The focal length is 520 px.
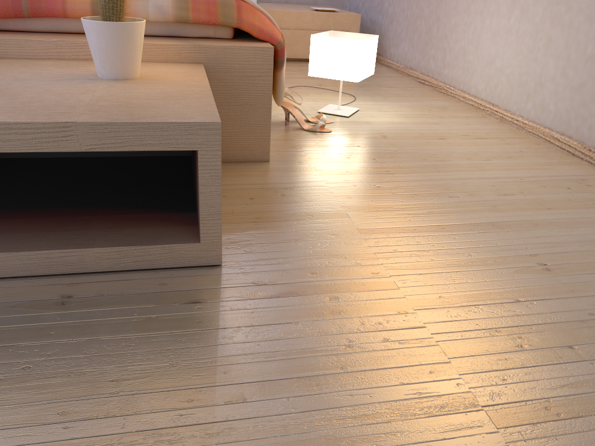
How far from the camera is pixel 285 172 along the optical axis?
5.25 feet

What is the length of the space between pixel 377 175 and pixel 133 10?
87cm

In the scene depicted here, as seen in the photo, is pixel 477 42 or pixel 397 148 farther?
pixel 477 42

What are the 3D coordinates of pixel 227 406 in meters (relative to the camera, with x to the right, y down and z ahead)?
(-0.10, 0.26, 0.73)

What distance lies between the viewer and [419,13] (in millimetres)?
3170

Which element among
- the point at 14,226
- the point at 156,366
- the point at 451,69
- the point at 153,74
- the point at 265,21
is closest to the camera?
the point at 156,366

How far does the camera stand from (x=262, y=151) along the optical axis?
1660mm

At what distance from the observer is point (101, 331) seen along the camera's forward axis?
86 centimetres

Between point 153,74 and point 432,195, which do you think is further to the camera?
point 432,195

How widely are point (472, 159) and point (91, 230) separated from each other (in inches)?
51.9

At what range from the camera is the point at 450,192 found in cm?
153

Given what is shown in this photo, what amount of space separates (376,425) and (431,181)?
102cm

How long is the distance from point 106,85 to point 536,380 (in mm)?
1046

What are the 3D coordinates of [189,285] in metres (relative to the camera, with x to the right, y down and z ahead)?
(-0.21, 0.12, 1.00)

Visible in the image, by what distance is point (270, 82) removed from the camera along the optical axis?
157 cm

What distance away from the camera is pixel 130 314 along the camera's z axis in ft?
2.98

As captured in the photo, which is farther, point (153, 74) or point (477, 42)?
point (477, 42)

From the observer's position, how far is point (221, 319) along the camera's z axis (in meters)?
0.91

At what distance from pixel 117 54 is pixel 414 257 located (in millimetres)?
823

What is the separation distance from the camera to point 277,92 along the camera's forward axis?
1673mm

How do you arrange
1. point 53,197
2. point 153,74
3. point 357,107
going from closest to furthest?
point 53,197 → point 153,74 → point 357,107

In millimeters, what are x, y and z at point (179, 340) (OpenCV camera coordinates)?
(-196, 194, 854)

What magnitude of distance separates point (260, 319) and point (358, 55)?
1493 mm
